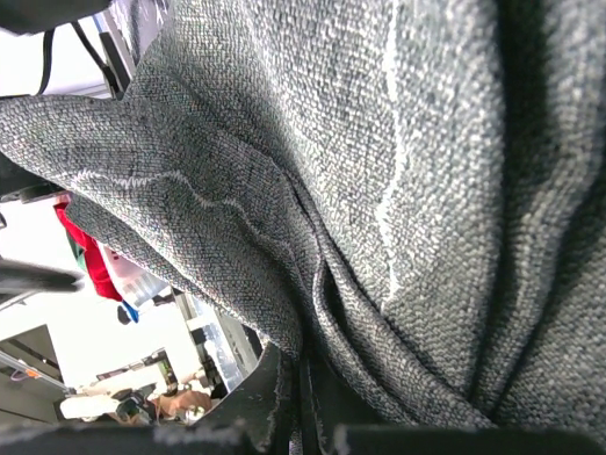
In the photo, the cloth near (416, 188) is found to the right of the gripper.
